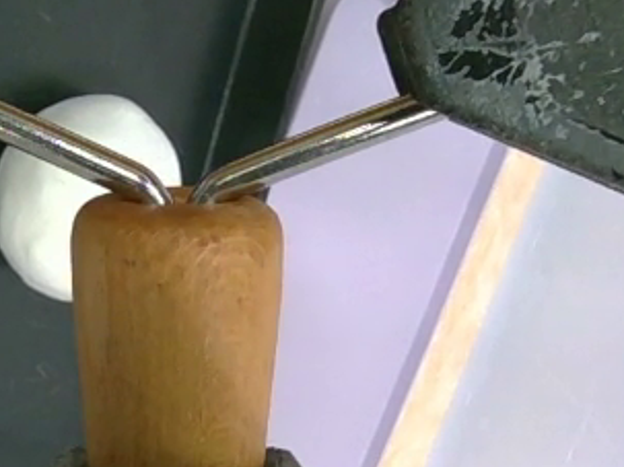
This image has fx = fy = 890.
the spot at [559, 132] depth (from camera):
0.10 meters.
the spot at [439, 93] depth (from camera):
0.11 meters.
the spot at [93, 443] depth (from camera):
0.12 meters.
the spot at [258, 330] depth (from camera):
0.12 meters.
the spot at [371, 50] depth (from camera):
0.45 meters.
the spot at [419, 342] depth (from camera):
0.59 meters.
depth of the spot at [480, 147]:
0.57 meters.
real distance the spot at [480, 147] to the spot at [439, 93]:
0.47 meters.
